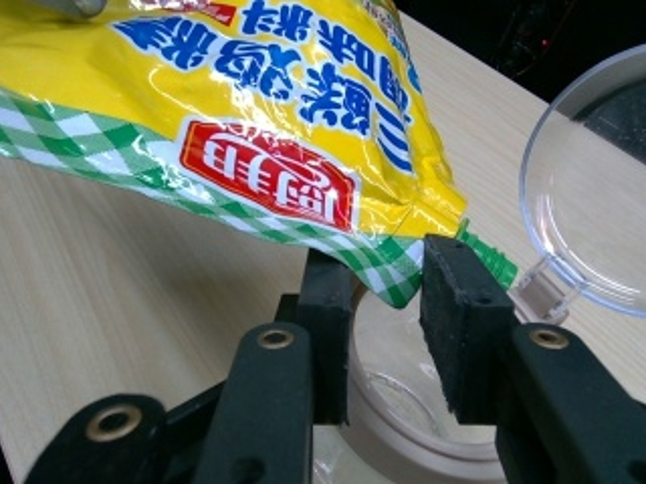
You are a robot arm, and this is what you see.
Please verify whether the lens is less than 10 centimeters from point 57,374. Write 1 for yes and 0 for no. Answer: 0
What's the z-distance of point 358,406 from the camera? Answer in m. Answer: The camera is 0.106 meters from point 358,406.
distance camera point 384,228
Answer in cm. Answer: That's 9.3 centimeters.
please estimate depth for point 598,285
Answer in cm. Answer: I'd estimate 14.1 centimeters.
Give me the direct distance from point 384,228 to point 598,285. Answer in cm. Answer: Roughly 9.4 centimeters.
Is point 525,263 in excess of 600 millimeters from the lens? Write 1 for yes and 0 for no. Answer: 0
